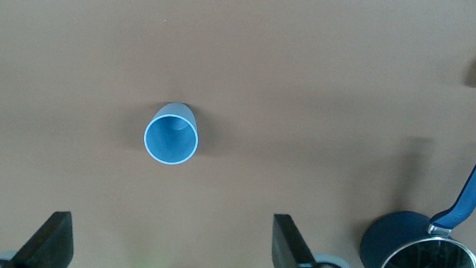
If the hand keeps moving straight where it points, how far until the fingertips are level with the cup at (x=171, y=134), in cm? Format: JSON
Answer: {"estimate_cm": 41}
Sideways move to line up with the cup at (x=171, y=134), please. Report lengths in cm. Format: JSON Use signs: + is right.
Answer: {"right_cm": -3}
